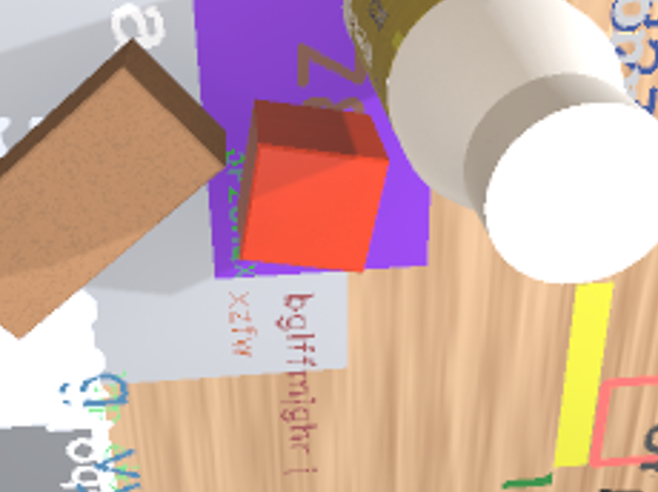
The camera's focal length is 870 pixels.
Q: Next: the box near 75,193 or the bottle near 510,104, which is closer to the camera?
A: The bottle.
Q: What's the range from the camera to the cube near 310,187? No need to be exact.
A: ~9 inches.
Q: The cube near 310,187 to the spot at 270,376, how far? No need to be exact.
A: ~4 inches.
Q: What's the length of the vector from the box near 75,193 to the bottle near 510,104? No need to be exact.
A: ~5 inches.
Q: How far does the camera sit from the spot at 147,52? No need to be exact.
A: ~9 inches.
